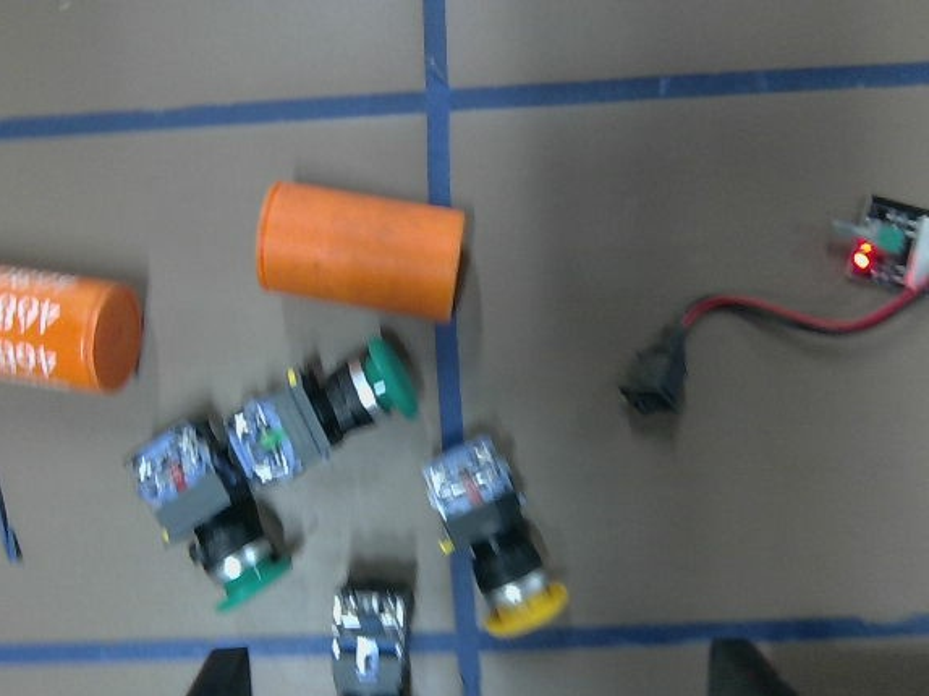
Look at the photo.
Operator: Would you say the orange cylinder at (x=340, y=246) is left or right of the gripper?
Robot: left
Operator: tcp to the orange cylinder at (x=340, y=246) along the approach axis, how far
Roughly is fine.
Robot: 15 centimeters
